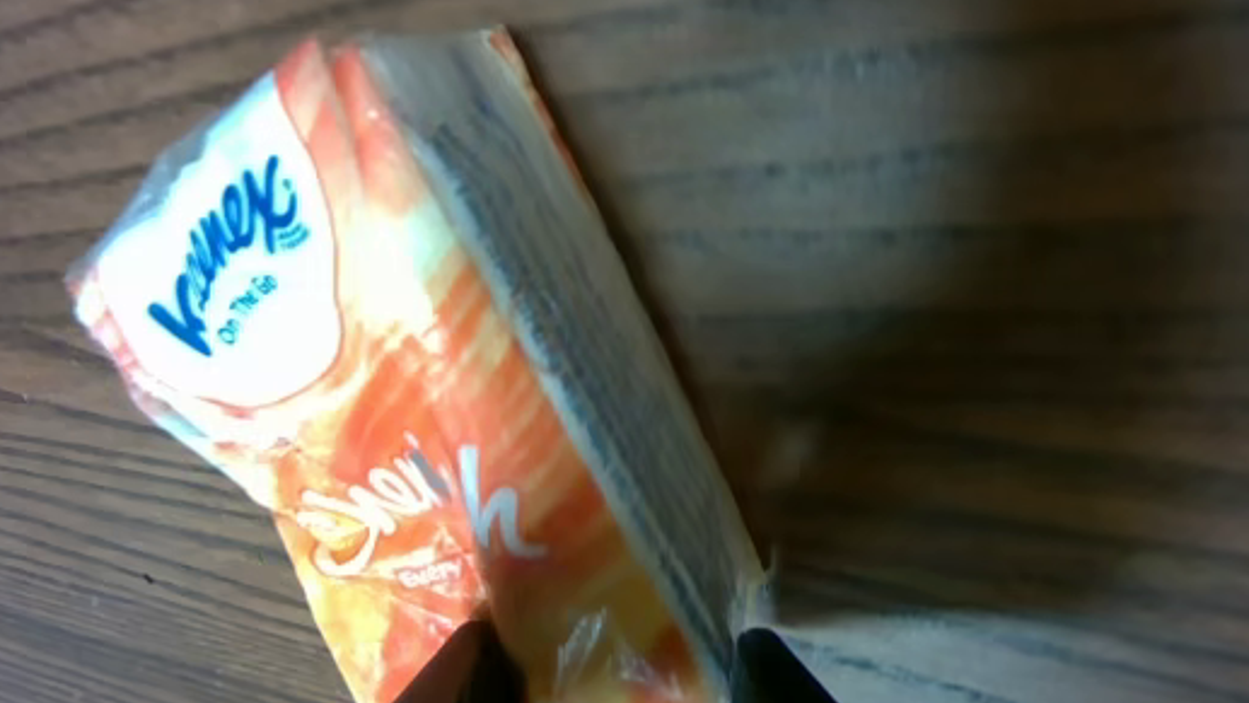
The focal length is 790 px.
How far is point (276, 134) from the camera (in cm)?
8.0
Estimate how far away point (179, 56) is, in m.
0.10
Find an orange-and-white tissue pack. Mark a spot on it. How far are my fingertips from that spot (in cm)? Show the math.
Where the fingertips would meet: pixel (636, 666), depth ≈ 9.5 cm
Orange-and-white tissue pack: pixel (392, 407), depth ≈ 8.5 cm
Ahead = object depth - fingertip depth = 8.5 - 9.5 = -1.0 cm
Right of the fingertips ≈ -2.7 cm
Down from the fingertips ≈ -3.2 cm
Distance = sqrt(ahead^2 + right^2 + down^2) = sqrt((-1.0)^2 + (-2.7)^2 + (-3.2)^2) = 4.3 cm
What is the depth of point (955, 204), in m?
0.08
